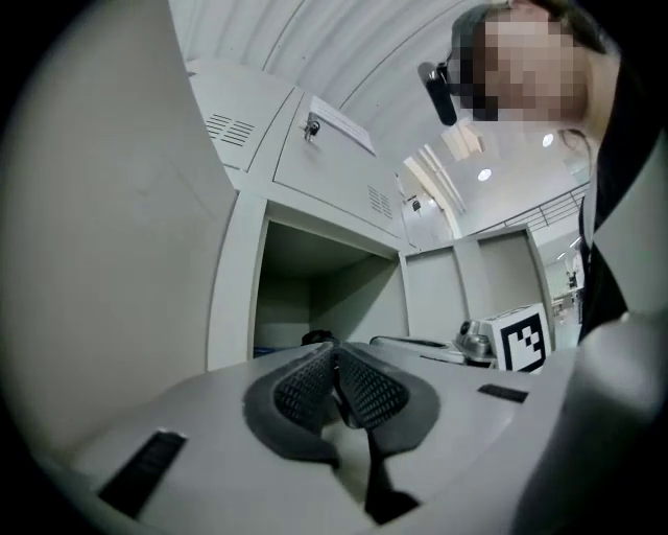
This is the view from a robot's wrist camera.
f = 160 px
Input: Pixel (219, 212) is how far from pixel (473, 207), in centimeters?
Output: 760.9 centimeters.
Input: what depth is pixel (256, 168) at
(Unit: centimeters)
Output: 15.6 centimeters.
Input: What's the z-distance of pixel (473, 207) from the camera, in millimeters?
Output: 4773 millimeters.
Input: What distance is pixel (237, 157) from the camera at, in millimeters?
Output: 144 millimeters.
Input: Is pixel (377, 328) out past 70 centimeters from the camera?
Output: No.
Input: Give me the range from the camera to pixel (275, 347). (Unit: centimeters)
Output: 45.3 centimeters.
